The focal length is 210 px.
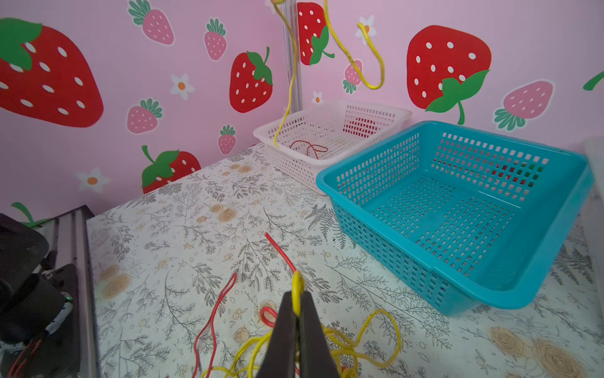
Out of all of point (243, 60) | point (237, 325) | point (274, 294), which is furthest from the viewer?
point (243, 60)

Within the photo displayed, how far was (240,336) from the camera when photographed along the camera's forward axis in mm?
267

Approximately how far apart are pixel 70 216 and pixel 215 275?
1.446ft

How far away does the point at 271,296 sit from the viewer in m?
0.30

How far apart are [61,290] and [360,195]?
517 mm

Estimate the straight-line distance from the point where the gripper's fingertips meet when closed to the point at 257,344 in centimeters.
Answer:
21.2

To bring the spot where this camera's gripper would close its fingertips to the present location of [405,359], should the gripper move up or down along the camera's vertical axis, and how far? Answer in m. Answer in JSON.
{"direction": "down", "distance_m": 0.131}

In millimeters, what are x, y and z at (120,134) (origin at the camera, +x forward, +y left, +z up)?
(527, 444, 115)

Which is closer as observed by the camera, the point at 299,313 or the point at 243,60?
the point at 299,313

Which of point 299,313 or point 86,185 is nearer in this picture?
point 299,313

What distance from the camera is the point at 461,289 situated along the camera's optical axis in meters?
0.19

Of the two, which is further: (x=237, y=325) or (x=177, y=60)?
(x=177, y=60)

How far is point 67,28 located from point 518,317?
86.2 centimetres

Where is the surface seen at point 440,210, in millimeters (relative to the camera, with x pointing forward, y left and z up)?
(402, -271, -47)

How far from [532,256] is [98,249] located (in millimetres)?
648

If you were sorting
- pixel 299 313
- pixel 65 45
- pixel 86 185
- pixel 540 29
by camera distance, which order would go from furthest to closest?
1. pixel 86 185
2. pixel 65 45
3. pixel 540 29
4. pixel 299 313

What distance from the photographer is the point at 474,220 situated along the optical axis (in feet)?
1.23

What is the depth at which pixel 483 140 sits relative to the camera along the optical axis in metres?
0.41

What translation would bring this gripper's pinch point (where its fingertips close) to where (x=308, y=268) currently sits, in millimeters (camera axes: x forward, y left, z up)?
(240, -16, -75)

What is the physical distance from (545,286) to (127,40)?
86.0cm

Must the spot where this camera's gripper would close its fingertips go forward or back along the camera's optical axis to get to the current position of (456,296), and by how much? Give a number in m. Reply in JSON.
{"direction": "forward", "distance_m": 0.122}

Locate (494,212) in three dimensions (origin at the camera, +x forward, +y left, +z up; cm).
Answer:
(38.5, -35.6, -4.8)

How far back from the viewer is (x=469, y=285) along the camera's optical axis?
0.608ft

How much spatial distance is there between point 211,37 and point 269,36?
0.20m

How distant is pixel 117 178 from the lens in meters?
0.55

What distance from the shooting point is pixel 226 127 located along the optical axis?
28.03 inches

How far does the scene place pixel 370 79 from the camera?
630 mm
